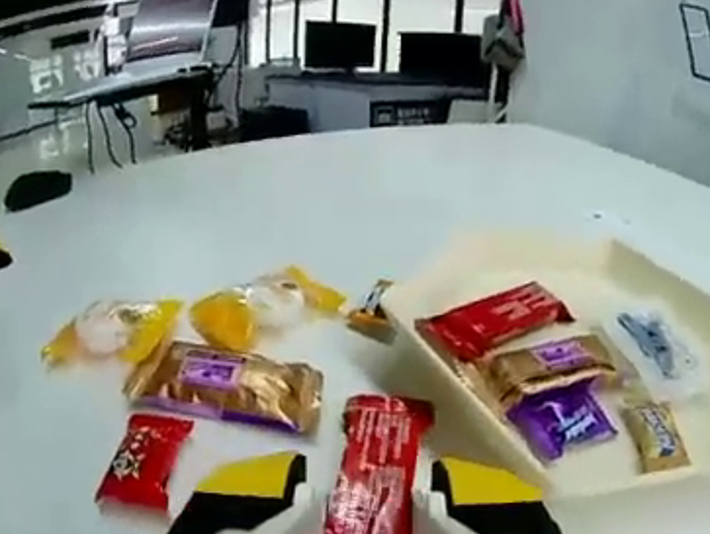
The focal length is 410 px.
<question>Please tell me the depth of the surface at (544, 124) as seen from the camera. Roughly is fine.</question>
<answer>2.3 meters</answer>
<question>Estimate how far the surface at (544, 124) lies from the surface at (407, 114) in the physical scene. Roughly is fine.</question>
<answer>0.9 meters</answer>
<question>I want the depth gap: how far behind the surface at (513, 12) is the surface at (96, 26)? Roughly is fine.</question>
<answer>1.9 meters</answer>
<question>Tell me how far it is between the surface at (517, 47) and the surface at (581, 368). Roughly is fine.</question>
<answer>2.6 meters</answer>
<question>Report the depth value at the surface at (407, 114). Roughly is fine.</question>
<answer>2.2 meters</answer>
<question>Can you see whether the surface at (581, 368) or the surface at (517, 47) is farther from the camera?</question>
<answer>the surface at (517, 47)</answer>
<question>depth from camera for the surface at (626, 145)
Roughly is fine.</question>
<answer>2.0 meters</answer>
